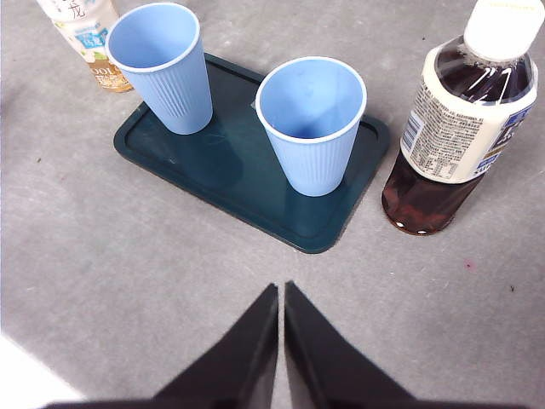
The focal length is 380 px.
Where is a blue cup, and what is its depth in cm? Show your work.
Pixel: (154, 43)
Edges: (138, 92), (200, 40)
Size in pixels = sqrt((200 - 138)^2 + (92 - 40)^2) = 81 px
Real size ≈ 7.4 cm
Depth = focal length * real size / size in pixels = 380 * 7.4 / 81 = 34.7 cm
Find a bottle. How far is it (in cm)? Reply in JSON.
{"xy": [478, 93], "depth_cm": 19.3}
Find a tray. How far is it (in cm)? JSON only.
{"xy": [226, 164], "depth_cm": 39.9}
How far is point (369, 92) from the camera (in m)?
0.43
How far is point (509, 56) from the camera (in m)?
0.18
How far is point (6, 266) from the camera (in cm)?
37.6
